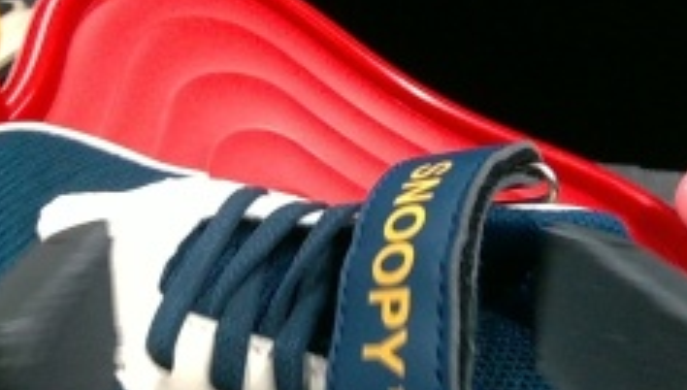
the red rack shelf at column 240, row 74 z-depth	25.9 centimeters.
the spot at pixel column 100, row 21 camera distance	24.6 centimeters.
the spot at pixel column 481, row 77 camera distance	149.5 centimeters.
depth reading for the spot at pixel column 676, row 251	26.0 centimeters.
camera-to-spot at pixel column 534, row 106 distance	150.0 centimeters.
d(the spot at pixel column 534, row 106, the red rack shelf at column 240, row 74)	133.5 centimeters.
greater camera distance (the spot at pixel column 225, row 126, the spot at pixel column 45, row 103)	The spot at pixel column 225, row 126.
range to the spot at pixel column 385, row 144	26.6 centimeters.
